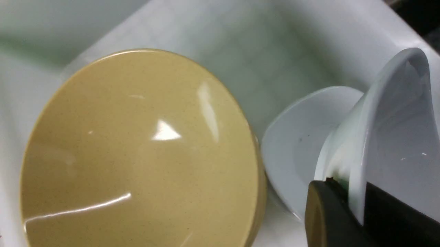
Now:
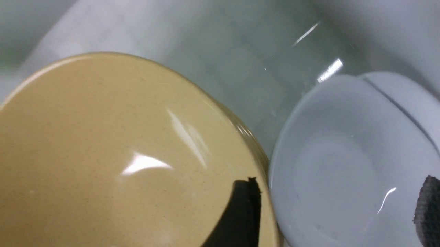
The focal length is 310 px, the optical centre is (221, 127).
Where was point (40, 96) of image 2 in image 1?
[98, 74]
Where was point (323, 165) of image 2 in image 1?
[298, 153]
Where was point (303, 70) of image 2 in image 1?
[292, 86]
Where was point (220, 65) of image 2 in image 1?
[228, 77]
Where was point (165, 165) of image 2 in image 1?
[180, 139]
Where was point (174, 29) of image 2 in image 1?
[195, 47]
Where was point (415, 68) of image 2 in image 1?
[369, 86]
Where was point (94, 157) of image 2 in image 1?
[125, 129]
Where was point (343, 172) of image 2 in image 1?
[313, 160]
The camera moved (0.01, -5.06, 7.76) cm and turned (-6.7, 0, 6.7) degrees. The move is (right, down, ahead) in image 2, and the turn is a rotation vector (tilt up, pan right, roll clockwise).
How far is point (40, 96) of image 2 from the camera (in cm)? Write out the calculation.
Match in image 1: (98, 74)
Lens distortion: small
Corrected for the turn = (98, 74) rotated by (6.7, 0, -6.7) degrees = (87, 51)
Parallax in x = 87 - 40 = 47 px
Pixels from centre = 87 - 221 = -134 px
Depth = (focal length · move right - pixels from centre · move ahead) / parallax = (310 · 0.01 - (-134) · 7.76) / 47 = (3.1 - (-1039.84)) / 47 = 1042.94 / 47 = 22.2 cm
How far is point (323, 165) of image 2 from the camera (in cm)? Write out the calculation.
Match in image 1: (298, 153)
Lens distortion: small
Corrected for the turn = (298, 153) rotated by (6.7, 0, -6.7) degrees = (298, 108)
Parallax in y = 108 - 165 = -57 px
Pixels from centre = 108 - 127 = -19 px
Depth = (focal length · move down - pixels from centre · move ahead) / parallax = (310 · (-5.06) - (-19) · 7.76) / (-57) = (-1568.6 - (-147.44)) / (-57) = -1421.16 / (-57) = 24.9 cm
